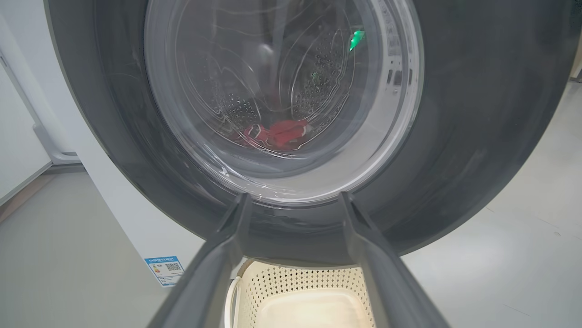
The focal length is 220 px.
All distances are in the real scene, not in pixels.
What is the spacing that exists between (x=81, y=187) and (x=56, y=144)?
0.906 feet

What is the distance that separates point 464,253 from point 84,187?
4.236ft

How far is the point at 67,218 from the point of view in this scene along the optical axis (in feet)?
2.26

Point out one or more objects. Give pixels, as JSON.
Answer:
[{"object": "clothes", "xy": [282, 132]}]

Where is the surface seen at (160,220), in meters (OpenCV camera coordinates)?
(-0.227, 0.080, 0.383)

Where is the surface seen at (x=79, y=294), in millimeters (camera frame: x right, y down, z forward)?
(-506, 288, 501)

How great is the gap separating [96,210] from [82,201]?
9.7cm

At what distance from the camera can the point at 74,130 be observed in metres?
0.28

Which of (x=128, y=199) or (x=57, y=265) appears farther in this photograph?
(x=57, y=265)

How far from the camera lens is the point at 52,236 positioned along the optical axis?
63.4cm

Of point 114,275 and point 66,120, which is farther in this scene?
point 114,275

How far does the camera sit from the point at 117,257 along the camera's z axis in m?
0.58

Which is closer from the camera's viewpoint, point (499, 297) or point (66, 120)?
point (66, 120)

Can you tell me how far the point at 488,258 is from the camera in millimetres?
564

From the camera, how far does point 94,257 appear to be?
1.904ft

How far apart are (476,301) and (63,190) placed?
4.394 ft

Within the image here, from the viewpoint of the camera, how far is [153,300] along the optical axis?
0.49 m

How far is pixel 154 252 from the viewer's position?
42.7 centimetres
